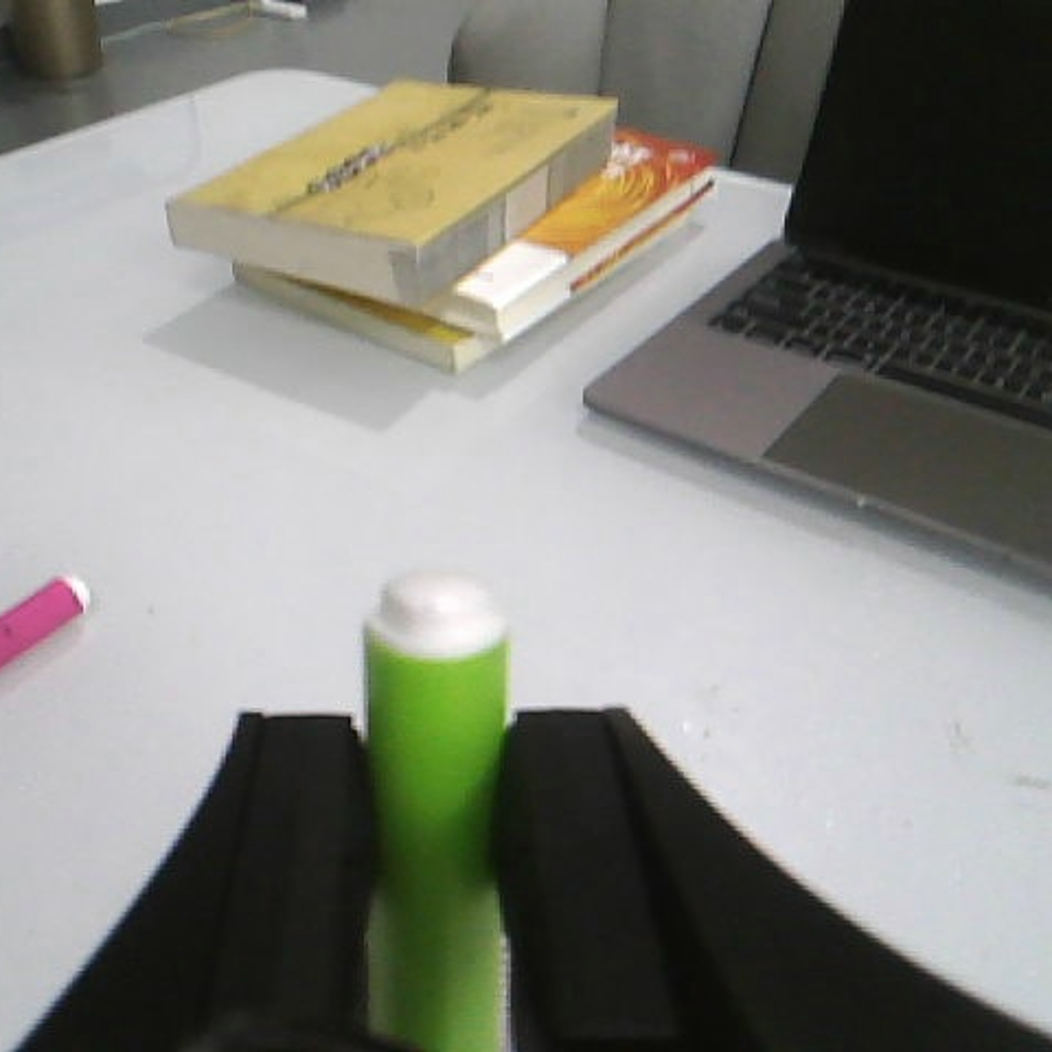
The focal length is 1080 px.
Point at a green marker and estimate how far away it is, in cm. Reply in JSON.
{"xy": [435, 634], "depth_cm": 10.3}
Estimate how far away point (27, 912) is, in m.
0.287
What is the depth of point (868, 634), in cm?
36.5
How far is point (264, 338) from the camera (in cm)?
52.7
